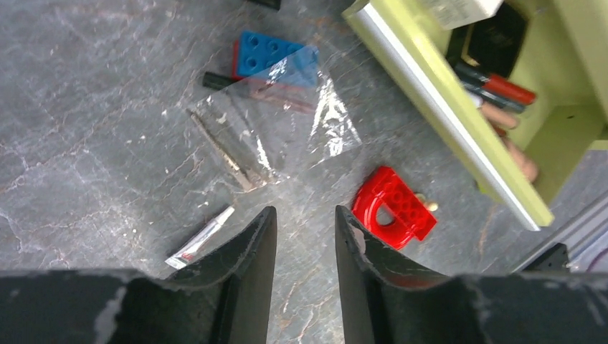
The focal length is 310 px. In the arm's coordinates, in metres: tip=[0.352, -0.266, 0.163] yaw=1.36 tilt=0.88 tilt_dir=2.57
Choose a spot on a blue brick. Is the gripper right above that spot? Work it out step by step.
Blue brick: at (264, 49)
Going straight down, the gripper lands at: (242, 181)
Gap right in the picture: about 0.012 m
Gap up in the picture: about 0.108 m
Picture right, in the arm's axes = (cos(yaw), sin(yaw)) = (cos(1.36), sin(1.36)) = (0.209, 0.978)
Picture up, in the arm's axes = (-sin(yaw), cos(yaw)) = (-0.978, 0.209)
Move = gap right * picture right + gap up * picture up = 0.012 * (0.209, 0.978) + 0.108 * (-0.978, 0.209) = (-0.103, 0.034) m
New position = tip + move = (0.352, -0.266) + (-0.103, 0.034) = (0.249, -0.232) m
Distance to move = sqrt((-0.103)^2 + 0.034^2) = 0.108 m
Lined up (within 0.02 m)? 0.108 >= 0.02, so no
